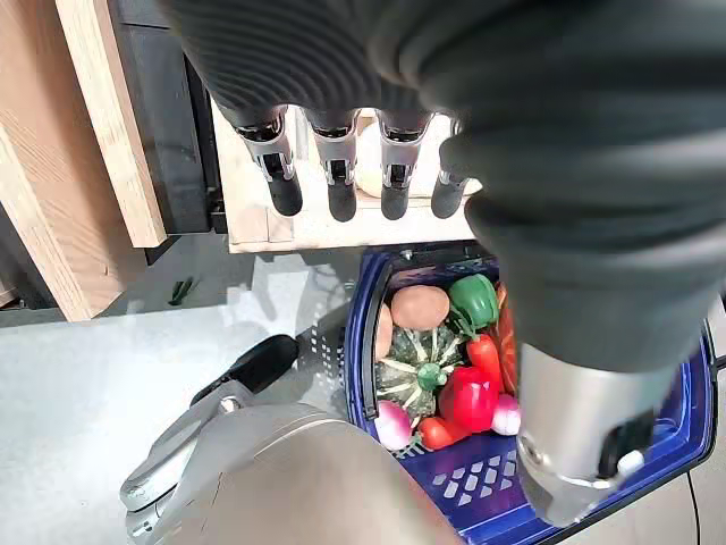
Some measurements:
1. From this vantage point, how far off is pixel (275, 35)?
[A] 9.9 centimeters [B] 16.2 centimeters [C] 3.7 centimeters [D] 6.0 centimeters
[D] 6.0 centimeters
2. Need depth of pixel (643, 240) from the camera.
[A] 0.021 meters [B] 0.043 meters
[B] 0.043 meters
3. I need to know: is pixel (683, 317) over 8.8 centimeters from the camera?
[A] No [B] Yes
[A] No
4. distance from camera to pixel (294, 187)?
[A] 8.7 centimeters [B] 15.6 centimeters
[B] 15.6 centimeters
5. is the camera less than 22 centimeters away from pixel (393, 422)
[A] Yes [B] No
[B] No
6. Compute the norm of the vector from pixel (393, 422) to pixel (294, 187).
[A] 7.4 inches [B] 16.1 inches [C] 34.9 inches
[B] 16.1 inches
